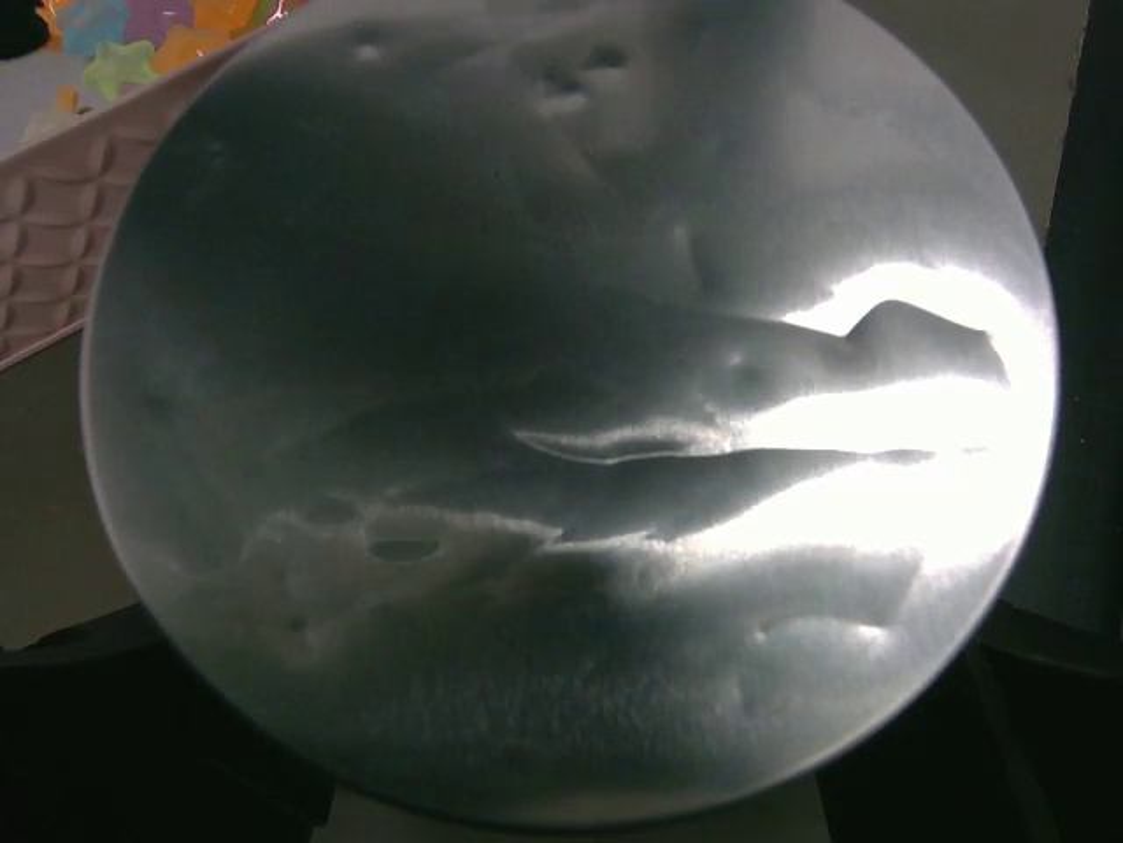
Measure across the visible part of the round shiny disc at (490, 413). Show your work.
True span ≈ 8.2 cm
Edge pixels: (85, 413), (1053, 413)
Apparent span = 1053 - 85 = 968 px
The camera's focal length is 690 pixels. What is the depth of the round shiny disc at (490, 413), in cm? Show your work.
Depth = focal length · true span / apparent span = 690 · 8.2 / 968 = 5.8 cm
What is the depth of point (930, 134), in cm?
6.2
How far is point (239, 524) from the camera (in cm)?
5.6
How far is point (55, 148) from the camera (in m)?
0.133
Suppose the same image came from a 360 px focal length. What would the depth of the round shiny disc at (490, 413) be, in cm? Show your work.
Depth = focal length · true span / apparent span = 360 · 8.2 / 968 = 3.0 cm
